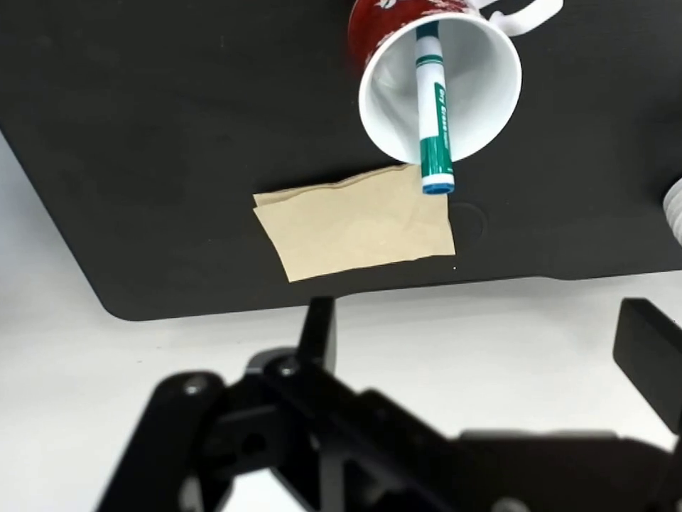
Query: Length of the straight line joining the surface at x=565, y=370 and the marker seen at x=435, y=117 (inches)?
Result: 16.7 in
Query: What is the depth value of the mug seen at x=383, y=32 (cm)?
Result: 27.3 cm
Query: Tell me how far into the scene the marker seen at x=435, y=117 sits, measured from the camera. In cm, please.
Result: 29.4 cm
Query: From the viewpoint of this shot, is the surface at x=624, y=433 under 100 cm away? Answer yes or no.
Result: Yes
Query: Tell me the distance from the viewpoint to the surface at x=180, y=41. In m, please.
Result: 0.353 m
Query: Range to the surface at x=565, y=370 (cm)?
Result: 59.4 cm
